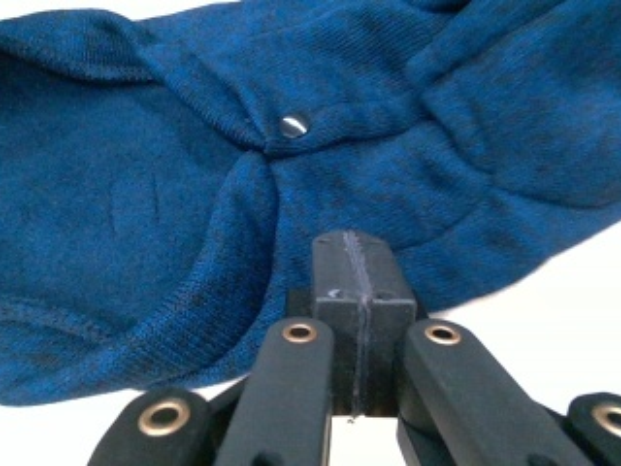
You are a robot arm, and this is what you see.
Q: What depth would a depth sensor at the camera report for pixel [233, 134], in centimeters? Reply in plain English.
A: That's 18.3 cm.
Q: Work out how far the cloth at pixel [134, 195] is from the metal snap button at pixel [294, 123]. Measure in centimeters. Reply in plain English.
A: Close to 7.5 cm.
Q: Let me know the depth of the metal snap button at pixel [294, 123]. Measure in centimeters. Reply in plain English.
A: 18.0 cm from the camera.
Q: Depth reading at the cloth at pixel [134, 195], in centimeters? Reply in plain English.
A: Approximately 18.0 cm.
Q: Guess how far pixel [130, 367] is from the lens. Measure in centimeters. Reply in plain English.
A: It's roughly 11.3 cm from the lens.
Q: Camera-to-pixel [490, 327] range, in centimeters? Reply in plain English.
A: 14.9 cm.
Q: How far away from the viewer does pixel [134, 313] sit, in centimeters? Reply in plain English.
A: Its depth is about 15.1 cm.
